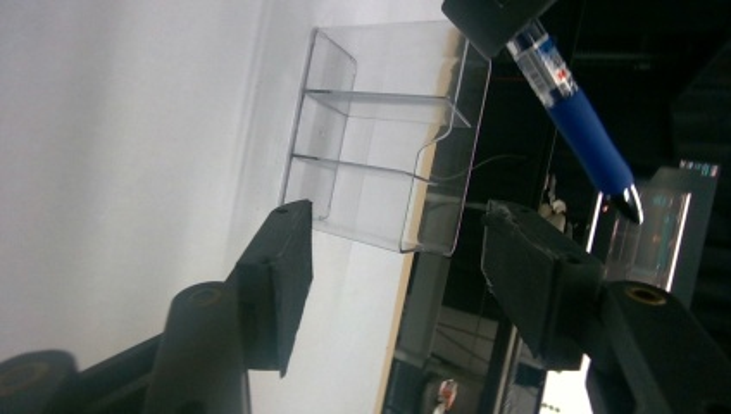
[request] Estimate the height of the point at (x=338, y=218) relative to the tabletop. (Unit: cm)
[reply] approx. 4.4 cm
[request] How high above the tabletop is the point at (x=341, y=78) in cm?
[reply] approx. 2.8 cm
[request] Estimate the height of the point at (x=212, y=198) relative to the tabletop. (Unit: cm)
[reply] approx. 0.0 cm
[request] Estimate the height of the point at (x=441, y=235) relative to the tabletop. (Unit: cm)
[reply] approx. 8.9 cm
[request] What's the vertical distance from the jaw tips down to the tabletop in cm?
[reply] approx. 11.4 cm
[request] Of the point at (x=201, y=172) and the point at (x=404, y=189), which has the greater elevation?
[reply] the point at (x=404, y=189)
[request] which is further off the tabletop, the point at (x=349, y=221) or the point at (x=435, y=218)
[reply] the point at (x=435, y=218)
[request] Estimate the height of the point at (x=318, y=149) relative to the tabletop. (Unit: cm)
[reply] approx. 1.9 cm
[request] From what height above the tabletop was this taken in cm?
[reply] approx. 15.7 cm
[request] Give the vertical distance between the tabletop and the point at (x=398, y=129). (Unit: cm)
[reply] approx. 7.2 cm
